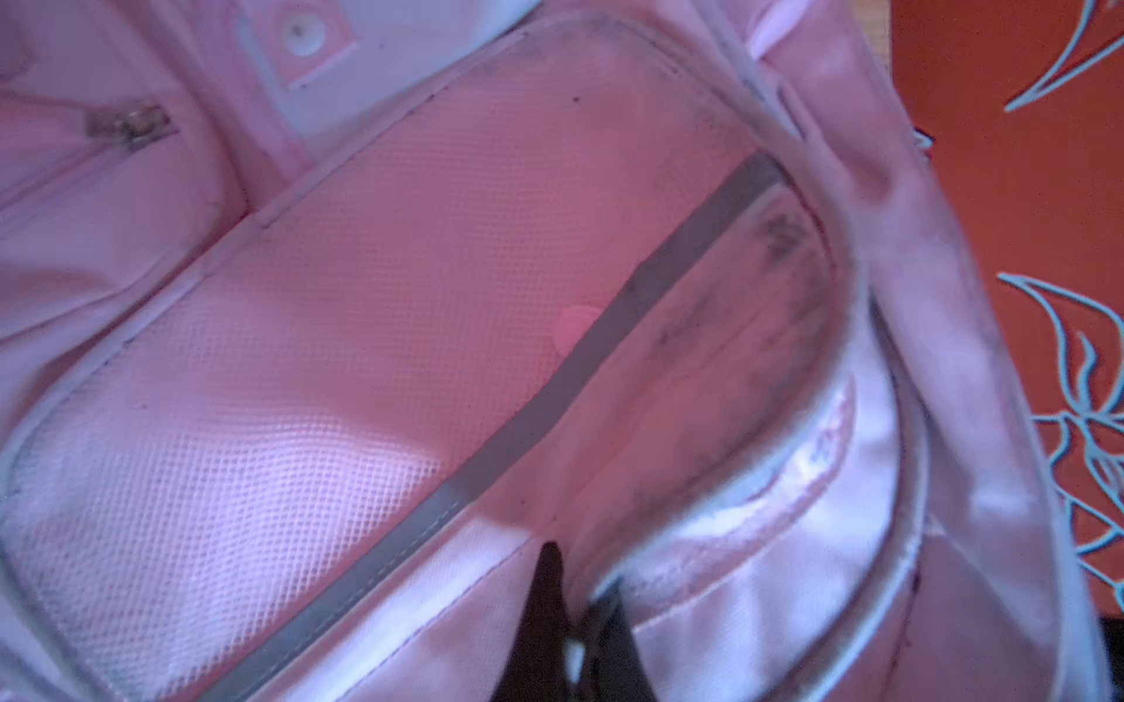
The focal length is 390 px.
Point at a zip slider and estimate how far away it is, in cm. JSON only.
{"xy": [130, 127], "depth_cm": 10.7}
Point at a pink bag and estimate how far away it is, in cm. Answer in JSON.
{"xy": [439, 296], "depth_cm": 10.2}
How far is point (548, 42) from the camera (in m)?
0.104
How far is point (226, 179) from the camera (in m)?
0.108
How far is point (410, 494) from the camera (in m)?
0.101
